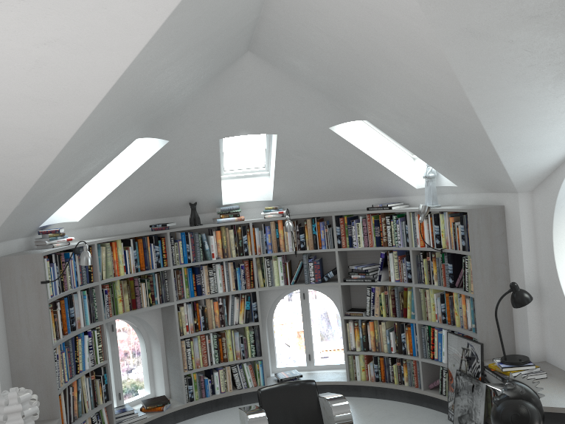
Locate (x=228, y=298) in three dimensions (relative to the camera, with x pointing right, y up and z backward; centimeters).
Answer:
(-61, -98, -741)

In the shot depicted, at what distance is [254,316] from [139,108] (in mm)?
3627

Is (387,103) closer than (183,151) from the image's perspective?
Yes

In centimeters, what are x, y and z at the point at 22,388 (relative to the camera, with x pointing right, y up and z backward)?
(-176, -120, -449)

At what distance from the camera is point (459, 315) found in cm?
626

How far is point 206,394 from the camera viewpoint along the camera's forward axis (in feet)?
23.7

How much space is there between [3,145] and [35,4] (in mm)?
1241

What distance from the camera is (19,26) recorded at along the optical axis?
2.76 m

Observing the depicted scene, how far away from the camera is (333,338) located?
32213 millimetres

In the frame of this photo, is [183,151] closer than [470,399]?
No

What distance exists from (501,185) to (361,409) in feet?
9.30

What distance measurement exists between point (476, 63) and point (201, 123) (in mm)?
3121

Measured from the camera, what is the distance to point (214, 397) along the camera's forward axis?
7.23 m

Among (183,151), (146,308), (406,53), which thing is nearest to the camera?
(406,53)

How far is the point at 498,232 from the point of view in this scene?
582 centimetres

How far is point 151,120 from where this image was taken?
5204 millimetres

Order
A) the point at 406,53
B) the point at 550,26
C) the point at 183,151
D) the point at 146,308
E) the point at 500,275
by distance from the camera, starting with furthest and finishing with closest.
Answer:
the point at 146,308 → the point at 183,151 → the point at 500,275 → the point at 406,53 → the point at 550,26

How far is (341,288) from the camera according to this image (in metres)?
7.24

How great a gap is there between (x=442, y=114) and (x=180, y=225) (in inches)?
150

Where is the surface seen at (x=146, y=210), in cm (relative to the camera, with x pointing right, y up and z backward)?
(-145, 1, -702)

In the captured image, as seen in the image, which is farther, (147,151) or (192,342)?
(192,342)

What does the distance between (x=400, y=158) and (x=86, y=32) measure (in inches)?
172

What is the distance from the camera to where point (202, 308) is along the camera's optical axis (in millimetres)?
7237
